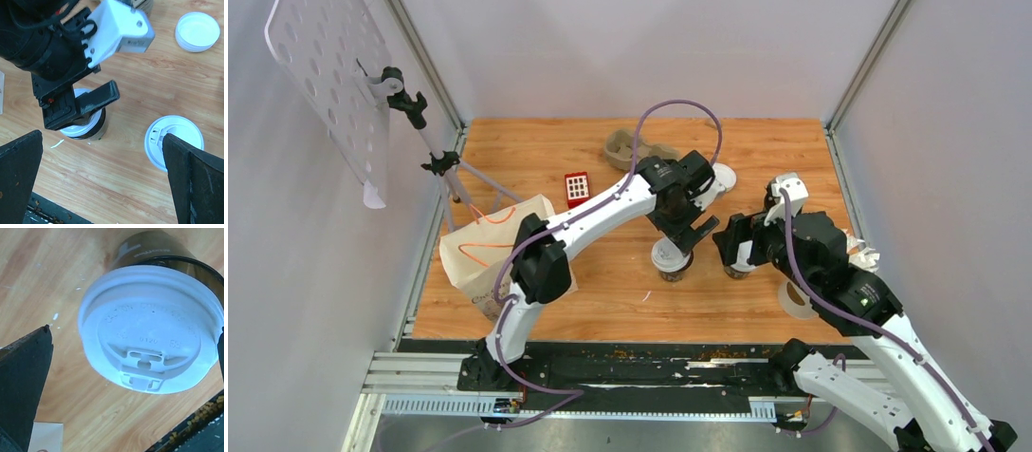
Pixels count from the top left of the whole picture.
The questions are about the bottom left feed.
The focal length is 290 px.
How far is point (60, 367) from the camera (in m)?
0.31
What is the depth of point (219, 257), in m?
0.26
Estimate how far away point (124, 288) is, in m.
0.15
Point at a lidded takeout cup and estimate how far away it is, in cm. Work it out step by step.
Position in the image: (150, 336)
Endpoints: (111, 381), (198, 261)
Apparent size = sqrt((198 - 111)^2 + (381 - 261)^2) = 148 px
Actual size: about 9.2 cm
Distance from the camera = focal length * actual size / apparent size = 290 * 9.2 / 148 = 18.0 cm
